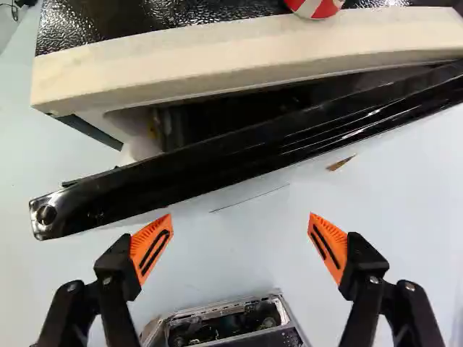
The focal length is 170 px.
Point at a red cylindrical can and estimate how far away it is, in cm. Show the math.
Position in the image: (307, 9)
Opposite edges: (291, 9), (338, 9)
Apparent size = 338 − 291 = 47 px
True size ≈ 4.1 cm
Depth = focal length × true size ÷ apparent size = 170 × 4.1 ÷ 47 = 14.8 cm
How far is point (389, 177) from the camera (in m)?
0.97
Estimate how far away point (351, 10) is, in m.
0.16
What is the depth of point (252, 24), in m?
0.16
